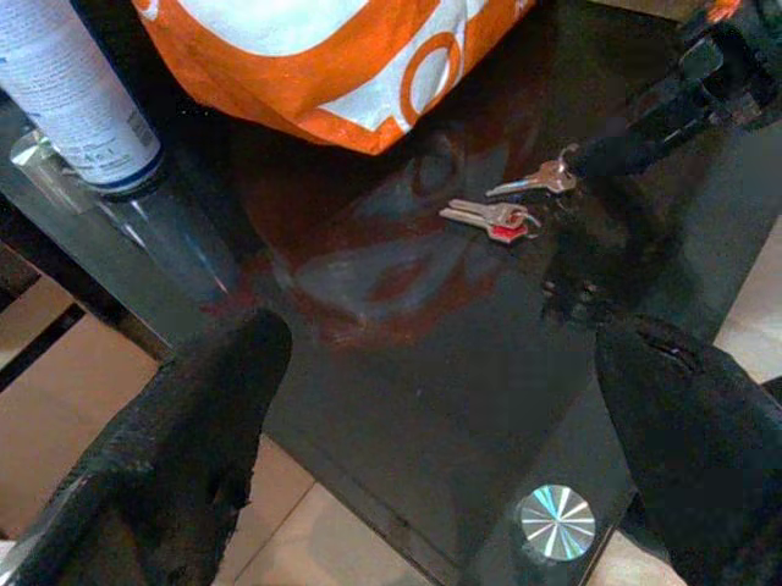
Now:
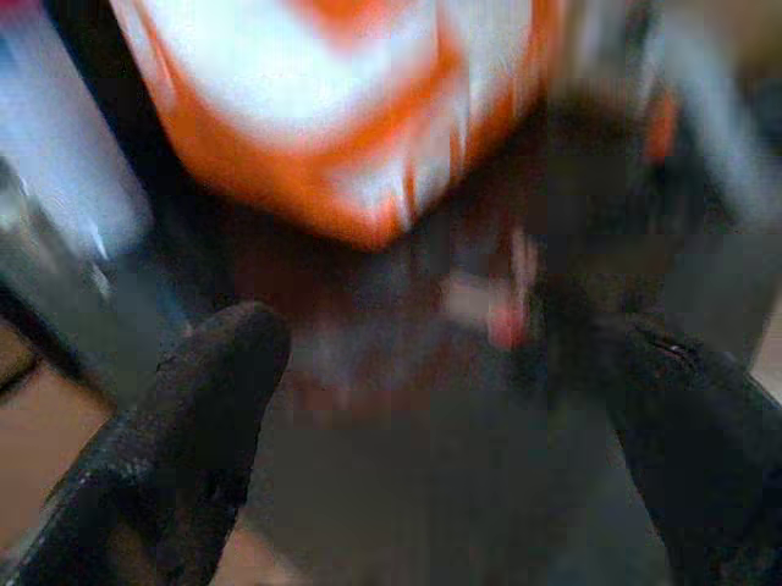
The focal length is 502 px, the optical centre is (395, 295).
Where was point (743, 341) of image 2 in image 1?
[749, 236]
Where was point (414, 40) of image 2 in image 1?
out of view
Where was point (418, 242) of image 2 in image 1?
[419, 159]
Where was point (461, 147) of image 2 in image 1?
[459, 57]
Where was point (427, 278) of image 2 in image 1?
[428, 195]
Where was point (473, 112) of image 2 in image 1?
[469, 19]
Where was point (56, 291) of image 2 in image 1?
[78, 230]
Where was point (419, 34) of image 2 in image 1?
out of view
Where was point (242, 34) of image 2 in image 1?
out of view
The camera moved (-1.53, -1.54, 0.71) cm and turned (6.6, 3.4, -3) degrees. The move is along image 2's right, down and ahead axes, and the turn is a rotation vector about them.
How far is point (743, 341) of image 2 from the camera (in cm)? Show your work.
Same point in image 1: (749, 236)
Lens distortion: small
Corrected for the turn = (749, 236) rotated by (-6.6, -3.4, 3) degrees = (706, 312)
Shift in x = 706 - 743 = -37 px
Pixels from centre = 706 - 395 = 311 px
Depth = (focal length * move right - pixels from centre * move ahead) / shift = (502 * (-1.53) - 311 * 0.71) / (-37) = (-768.06 - 220.81) / (-37) = -988.87 / (-37) = 26.7 cm
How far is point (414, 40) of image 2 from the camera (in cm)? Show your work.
Same point in image 1: out of view, so can't triangulate
Depth by eye ≈ 25.6 cm
